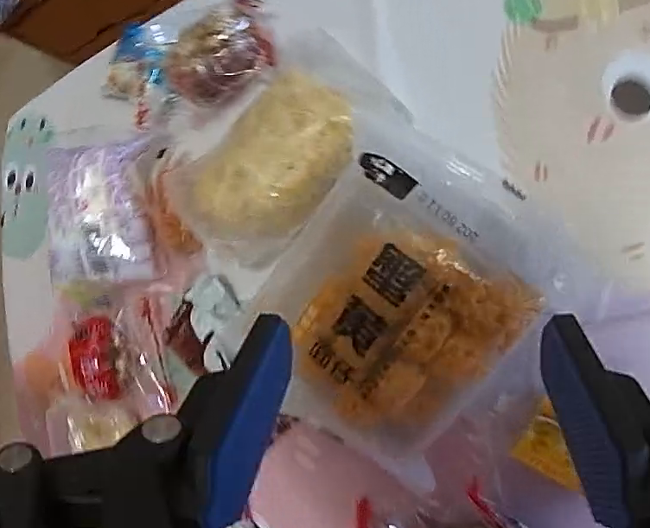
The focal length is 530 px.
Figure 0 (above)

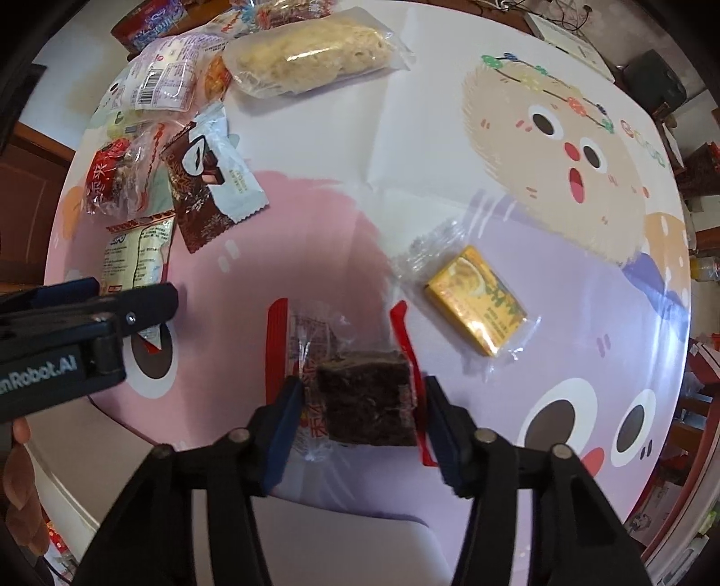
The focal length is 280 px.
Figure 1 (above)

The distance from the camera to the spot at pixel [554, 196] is 12 centimetres.
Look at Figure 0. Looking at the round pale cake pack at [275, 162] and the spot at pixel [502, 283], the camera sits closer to the spot at pixel [502, 283].
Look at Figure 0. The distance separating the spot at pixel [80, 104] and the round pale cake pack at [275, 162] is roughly 21 centimetres.
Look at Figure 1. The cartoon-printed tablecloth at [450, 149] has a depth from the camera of 12 centimetres.
